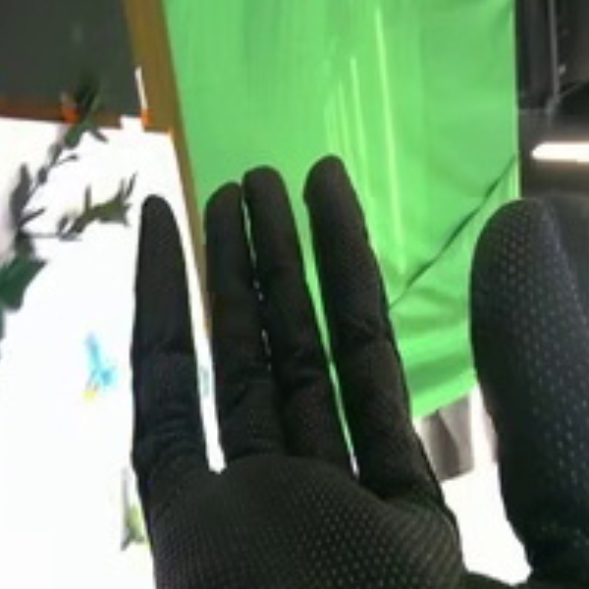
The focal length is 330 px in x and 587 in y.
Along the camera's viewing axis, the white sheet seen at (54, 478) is 0.20 metres out.
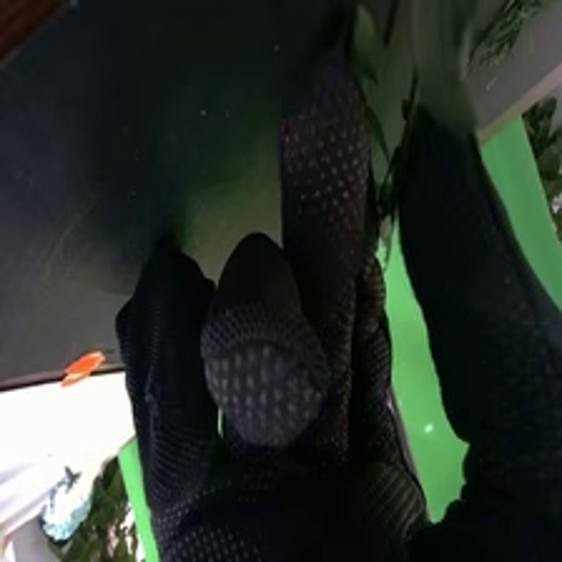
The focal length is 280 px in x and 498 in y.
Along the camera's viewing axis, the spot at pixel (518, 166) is 1.17 metres out.
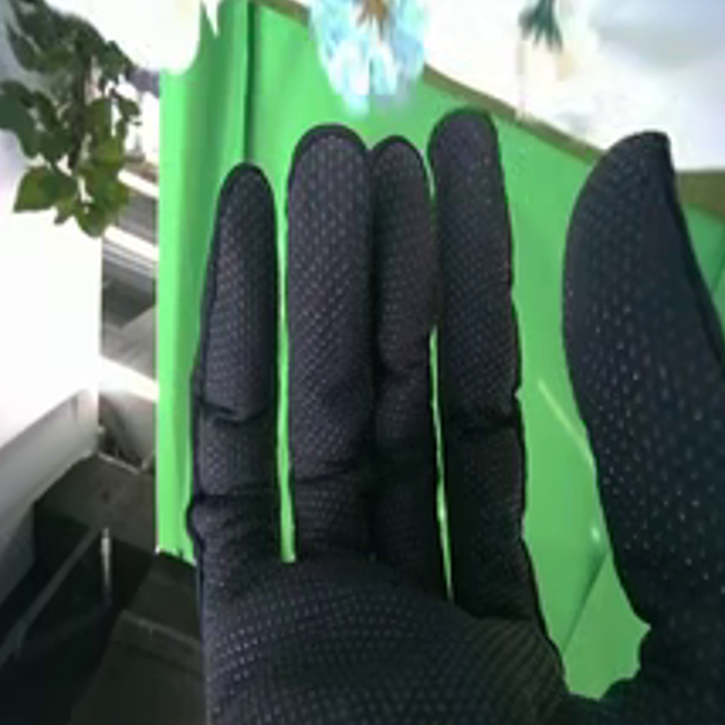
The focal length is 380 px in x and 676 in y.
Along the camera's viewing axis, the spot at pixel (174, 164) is 1.16 metres out.
